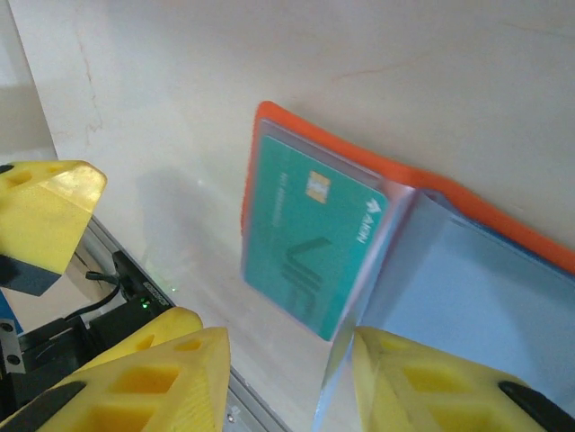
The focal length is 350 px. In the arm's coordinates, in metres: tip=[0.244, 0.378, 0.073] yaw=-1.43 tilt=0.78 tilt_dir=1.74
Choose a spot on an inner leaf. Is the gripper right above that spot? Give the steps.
Inner leaf: pixel (476, 298)
Where the gripper would land: (389, 264)
Gap right in the picture ≈ 0.029 m
Gap up in the picture ≈ 0.001 m
Picture right, in the arm's axes = (cos(yaw), sin(yaw)) = (cos(-1.43), sin(-1.43)) = (0.140, -0.990)
Picture up, in the arm's axes = (-sin(yaw), cos(yaw)) = (0.990, 0.140)
Move = gap right × picture right + gap up × picture up = 0.029 × (0.140, -0.990) + 0.001 × (0.990, 0.140) = (0.005, -0.029) m
New position = tip + move = (0.244, 0.378) + (0.005, -0.029) = (0.249, 0.349) m
Length of the move = √(0.005² + (-0.029)²) = 0.029 m
Lined up (within 0.02 m)? 0.029 ≥ 0.02, so no
